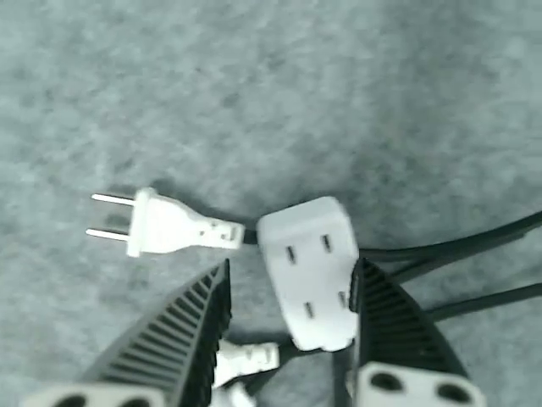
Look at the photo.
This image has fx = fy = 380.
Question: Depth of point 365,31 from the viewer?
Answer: Roughly 140 millimeters from the viewpoint.

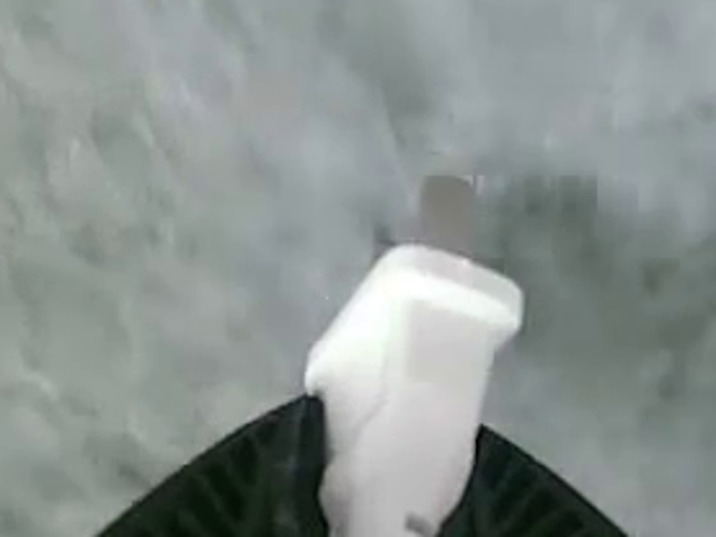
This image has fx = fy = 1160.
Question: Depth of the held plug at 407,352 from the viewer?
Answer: Roughly 117 millimeters from the viewpoint.

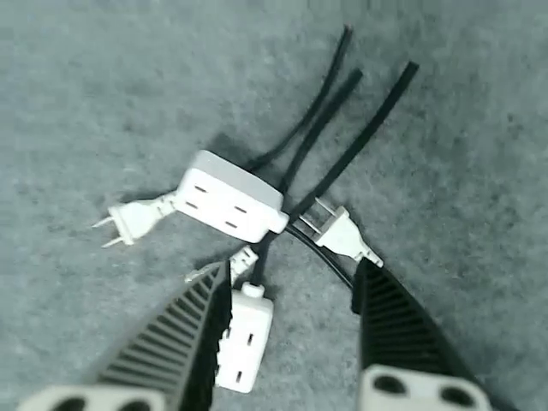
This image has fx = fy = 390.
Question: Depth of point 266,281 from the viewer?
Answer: Roughly 226 millimeters from the viewpoint.

